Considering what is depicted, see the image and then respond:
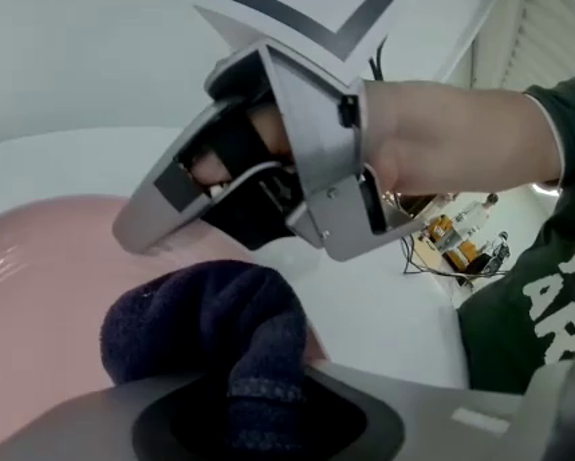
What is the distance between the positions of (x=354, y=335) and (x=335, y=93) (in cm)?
18.8

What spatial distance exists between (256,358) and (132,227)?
0.367 feet

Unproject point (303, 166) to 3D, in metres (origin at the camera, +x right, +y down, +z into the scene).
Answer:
(0.008, -0.032, 0.100)

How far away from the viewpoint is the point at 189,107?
38.4 centimetres

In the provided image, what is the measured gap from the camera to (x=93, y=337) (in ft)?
0.229

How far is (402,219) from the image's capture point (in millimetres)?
129

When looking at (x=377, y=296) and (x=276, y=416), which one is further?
(x=377, y=296)

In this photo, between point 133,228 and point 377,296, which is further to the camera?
point 377,296

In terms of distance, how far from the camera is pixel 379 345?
0.178m

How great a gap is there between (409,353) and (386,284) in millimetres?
93

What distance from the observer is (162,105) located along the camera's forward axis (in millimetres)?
345

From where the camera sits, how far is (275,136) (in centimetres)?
10.5

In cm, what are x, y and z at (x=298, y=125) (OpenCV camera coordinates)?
(0.6, -4.9, 9.0)

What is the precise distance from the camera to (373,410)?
0.134 feet

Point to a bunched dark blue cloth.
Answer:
(203, 315)

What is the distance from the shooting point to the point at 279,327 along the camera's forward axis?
6.7cm

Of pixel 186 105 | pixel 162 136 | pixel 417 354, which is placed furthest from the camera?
pixel 186 105
